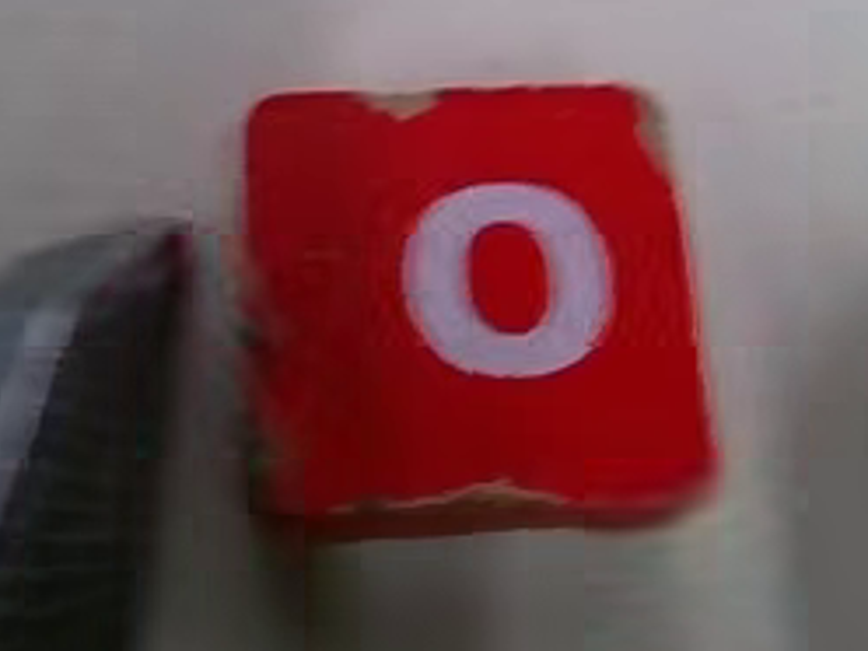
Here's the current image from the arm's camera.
### Hey, how wide's the red block?
A: 1.2 inches B: 2.5 inches C: 0.5 inches D: 5.2 inches
A: 1.2 inches

